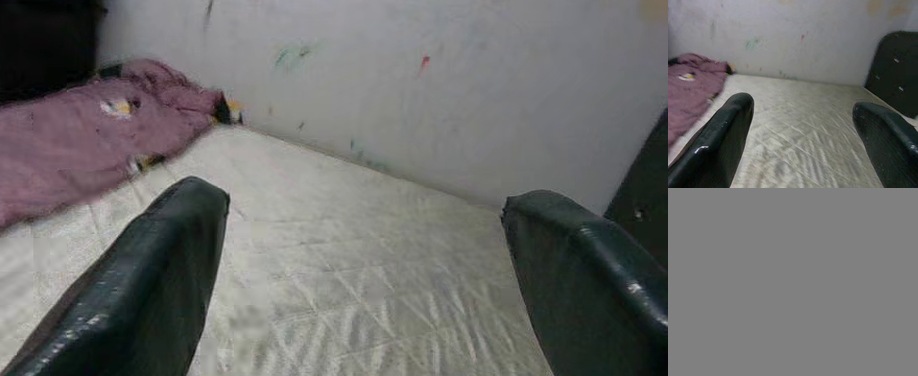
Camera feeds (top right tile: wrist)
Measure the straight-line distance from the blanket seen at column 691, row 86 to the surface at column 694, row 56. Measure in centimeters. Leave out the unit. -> 42.0
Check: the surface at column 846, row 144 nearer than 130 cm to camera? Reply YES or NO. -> YES.
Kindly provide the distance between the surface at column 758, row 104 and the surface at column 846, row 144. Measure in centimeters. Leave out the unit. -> 53.2
